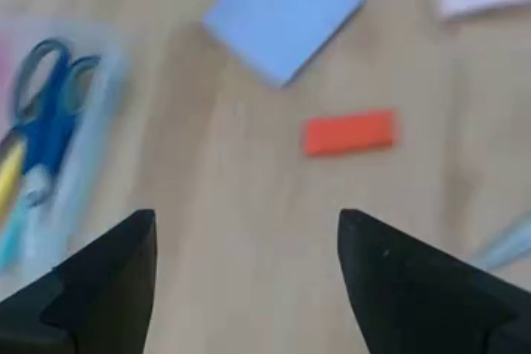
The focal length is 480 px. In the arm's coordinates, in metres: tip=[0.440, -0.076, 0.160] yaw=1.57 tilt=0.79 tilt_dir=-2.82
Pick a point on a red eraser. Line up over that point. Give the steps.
Red eraser: pixel (339, 135)
Going straight down, the gripper lands at: (320, 297)
Error right in the image ≈ 0.019 m
Error up in the image ≈ 0.088 m
Image right, in the arm's axes = (cos(yaw), sin(yaw)) = (cos(1.57), sin(1.57)) = (0.001, 1.000)
Image up, in the arm's axes = (-sin(yaw), cos(yaw)) = (-1.000, 0.001)
Move = error right × image right + error up × image up = 0.019 × (0.001, 1.000) + 0.088 × (-1.000, 0.001) = (-0.088, 0.019) m
Target = tip + move = (0.440, -0.076) + (-0.088, 0.019) = (0.352, -0.057) m
Length of the move = √((-0.088)² + 0.019²) = 0.090 m
Lined up to begin with (within 0.02 m)? 0.090 ≥ 0.02, so no
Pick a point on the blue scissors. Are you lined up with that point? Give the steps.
Blue scissors: pixel (43, 117)
Going straight down, the gripper lands at: (320, 297)
Error right in the image ≈ -0.173 m
Error up in the image ≈ 0.122 m
Image right, in the arm's axes = (cos(yaw), sin(yaw)) = (cos(1.57), sin(1.57)) = (0.001, 1.000)
Image up, in the arm's axes = (-sin(yaw), cos(yaw)) = (-1.000, 0.001)
Move = error right × image right + error up × image up = -0.173 × (0.001, 1.000) + 0.122 × (-1.000, 0.001) = (-0.122, -0.173) m
Target = tip + move = (0.440, -0.076) + (-0.122, -0.173) = (0.318, -0.249) m
Length of the move = √((-0.122)² + (-0.173)²) = 0.212 m
Lined up (within 0.02 m)? 0.212 ≥ 0.02, so no
